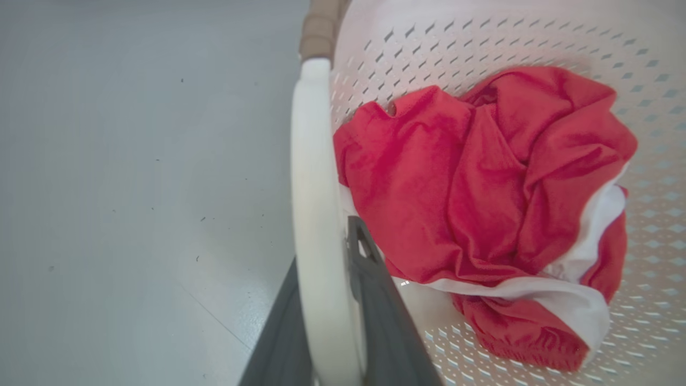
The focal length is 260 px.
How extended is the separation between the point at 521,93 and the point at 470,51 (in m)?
0.051

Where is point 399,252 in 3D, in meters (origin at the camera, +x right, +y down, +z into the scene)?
(0.043, 0.050, 0.193)

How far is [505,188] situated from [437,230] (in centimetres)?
5.5

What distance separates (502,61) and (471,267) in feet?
0.499

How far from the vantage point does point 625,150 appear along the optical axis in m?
0.159

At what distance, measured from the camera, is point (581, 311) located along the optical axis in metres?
0.132

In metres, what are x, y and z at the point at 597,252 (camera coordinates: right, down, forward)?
(0.159, 0.041, 0.153)

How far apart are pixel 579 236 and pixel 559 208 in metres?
0.019

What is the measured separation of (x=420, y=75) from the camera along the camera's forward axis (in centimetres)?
18.3

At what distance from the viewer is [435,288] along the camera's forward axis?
20.2cm

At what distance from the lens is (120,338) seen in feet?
0.695

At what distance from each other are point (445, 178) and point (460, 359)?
5.08 inches

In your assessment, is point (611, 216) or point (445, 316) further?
point (445, 316)

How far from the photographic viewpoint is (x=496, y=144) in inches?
7.17

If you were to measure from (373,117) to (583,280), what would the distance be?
0.575 ft

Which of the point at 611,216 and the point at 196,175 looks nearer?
the point at 611,216

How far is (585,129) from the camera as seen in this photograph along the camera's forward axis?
0.537 feet

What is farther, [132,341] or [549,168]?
[132,341]

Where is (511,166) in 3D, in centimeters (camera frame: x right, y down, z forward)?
(11.8, -1.3, 17.9)

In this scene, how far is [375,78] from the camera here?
0.169m

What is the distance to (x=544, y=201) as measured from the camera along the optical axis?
6.53 inches
